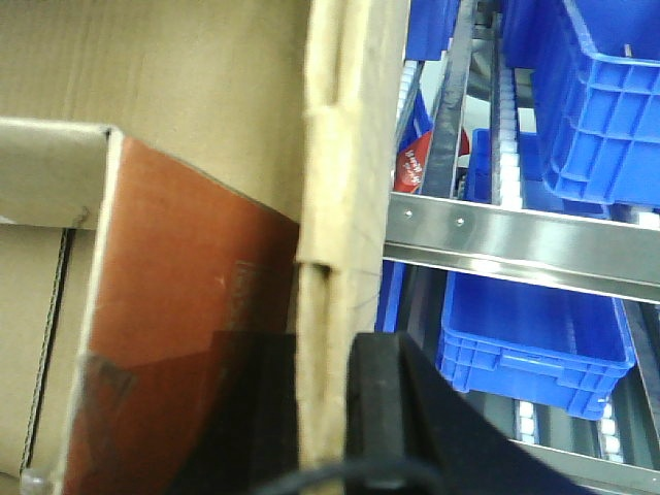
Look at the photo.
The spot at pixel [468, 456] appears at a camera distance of 3 inches.
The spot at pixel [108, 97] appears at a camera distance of 12 inches.
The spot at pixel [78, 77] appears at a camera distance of 12 inches.
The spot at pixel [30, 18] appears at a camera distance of 12 inches.
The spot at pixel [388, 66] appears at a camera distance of 6 inches.
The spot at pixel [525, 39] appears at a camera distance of 33 inches.
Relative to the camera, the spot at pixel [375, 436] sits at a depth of 3 inches.
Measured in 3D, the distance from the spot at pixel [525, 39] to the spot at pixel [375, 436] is 35 inches.
